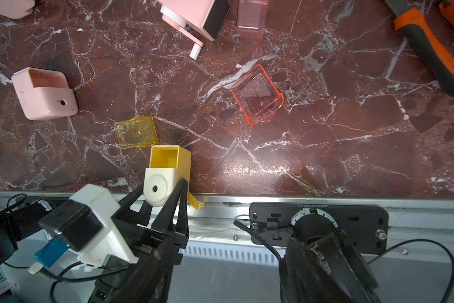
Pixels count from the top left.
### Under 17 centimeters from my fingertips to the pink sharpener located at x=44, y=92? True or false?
false

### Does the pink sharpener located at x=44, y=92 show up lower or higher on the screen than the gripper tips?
higher

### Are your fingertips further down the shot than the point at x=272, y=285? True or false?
false

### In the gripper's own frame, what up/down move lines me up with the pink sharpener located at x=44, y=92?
3.9 centimeters up

